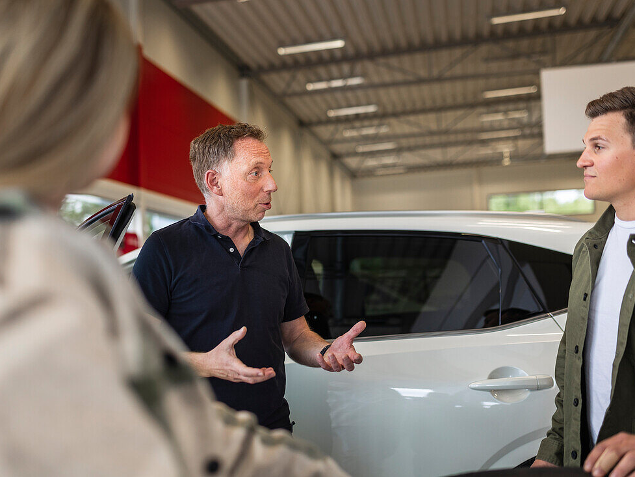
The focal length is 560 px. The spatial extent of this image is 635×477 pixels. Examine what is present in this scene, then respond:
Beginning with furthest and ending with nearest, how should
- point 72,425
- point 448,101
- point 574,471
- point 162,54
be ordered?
point 448,101 → point 162,54 → point 574,471 → point 72,425

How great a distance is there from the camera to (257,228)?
1.98 meters

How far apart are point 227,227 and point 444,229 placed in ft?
2.84

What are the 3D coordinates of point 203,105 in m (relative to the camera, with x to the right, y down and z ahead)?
(-2.06, -2.40, 10.12)

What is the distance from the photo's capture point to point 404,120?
53.2ft

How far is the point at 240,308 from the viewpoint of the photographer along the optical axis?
1.76 meters

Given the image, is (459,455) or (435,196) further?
(435,196)

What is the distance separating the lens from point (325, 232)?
2322 millimetres

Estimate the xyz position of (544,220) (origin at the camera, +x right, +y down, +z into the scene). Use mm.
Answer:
(865, -70, 2170)

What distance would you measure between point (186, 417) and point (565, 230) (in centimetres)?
187

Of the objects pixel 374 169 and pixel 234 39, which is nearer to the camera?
pixel 234 39

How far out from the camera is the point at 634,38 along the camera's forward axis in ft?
38.4

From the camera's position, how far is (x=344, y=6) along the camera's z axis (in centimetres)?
922

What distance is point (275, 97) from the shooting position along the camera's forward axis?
13.5 m

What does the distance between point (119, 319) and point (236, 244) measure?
138cm

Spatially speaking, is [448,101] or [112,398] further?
[448,101]

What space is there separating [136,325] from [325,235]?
1797mm

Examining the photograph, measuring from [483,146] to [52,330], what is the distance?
20.2 m

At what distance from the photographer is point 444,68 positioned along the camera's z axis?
12335 mm

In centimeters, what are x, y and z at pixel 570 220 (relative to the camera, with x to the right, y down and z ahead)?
(96, -7, 217)

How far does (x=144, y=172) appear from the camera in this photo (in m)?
7.94

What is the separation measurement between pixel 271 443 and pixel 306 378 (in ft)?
4.57

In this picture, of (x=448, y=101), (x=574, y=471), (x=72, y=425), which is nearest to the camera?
(x=72, y=425)
